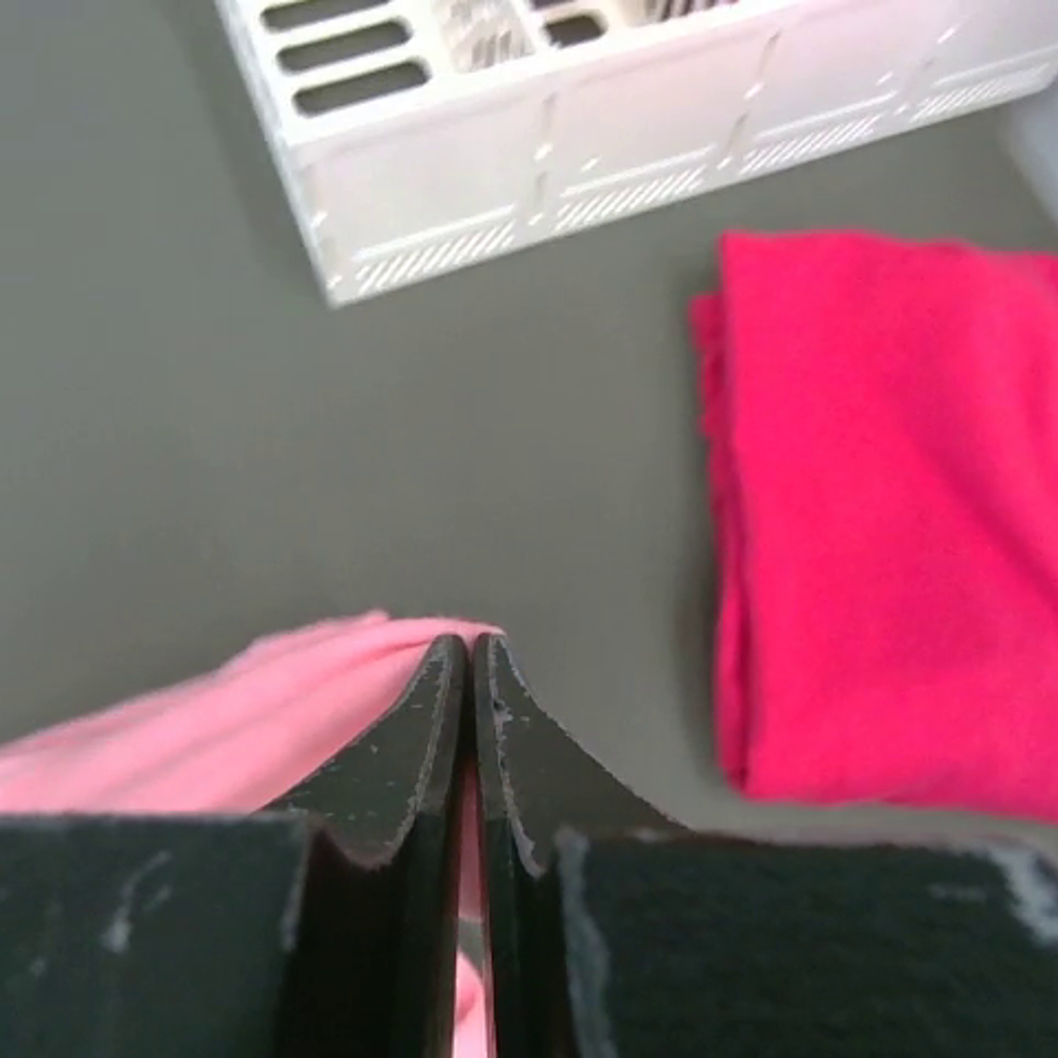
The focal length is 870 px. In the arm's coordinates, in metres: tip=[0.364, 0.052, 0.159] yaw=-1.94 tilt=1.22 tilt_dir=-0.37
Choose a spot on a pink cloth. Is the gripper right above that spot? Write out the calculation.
Pink cloth: pixel (951, 430)
Going straight down, the gripper lands at: (475, 748)
Gap right in the picture ~ 0.159 m
Gap up in the picture ~ 0.100 m
Picture right, in the arm's axes = (cos(yaw), sin(yaw)) = (cos(-1.94), sin(-1.94)) = (-0.361, -0.933)
Picture up, in the arm's axes = (-sin(yaw), cos(yaw)) = (0.933, -0.361)
Move = gap right * picture right + gap up * picture up = 0.159 * (-0.361, -0.933) + 0.100 * (0.933, -0.361) = (0.036, -0.184) m
New position = tip + move = (0.364, 0.052) + (0.036, -0.184) = (0.400, -0.132) m
Length of the move = sqrt(0.036**2 + (-0.184)**2) = 0.187 m
Lined up (within 0.02 m)? 0.187 >= 0.02, so no
